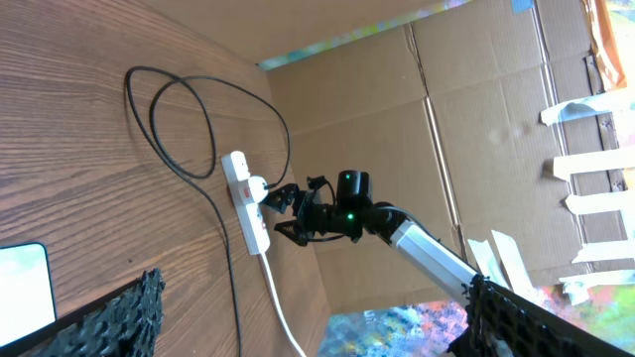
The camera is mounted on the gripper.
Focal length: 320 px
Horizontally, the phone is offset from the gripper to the left.
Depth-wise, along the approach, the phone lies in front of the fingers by 118 millimeters.
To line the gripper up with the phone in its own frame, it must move 131 millimeters down.
